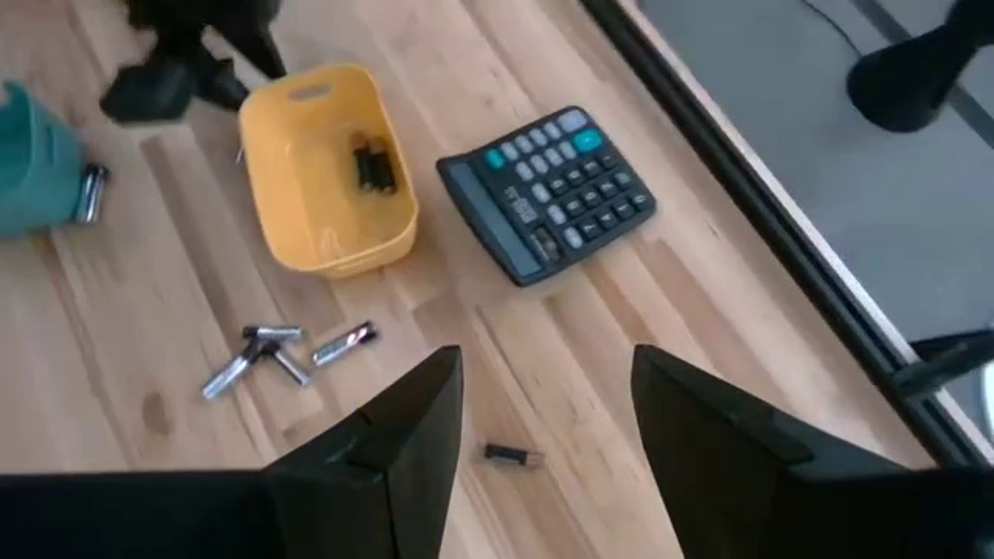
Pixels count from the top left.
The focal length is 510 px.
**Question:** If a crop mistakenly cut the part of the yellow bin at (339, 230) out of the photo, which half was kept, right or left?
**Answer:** right

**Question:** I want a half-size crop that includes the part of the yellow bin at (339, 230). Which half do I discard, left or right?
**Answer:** right

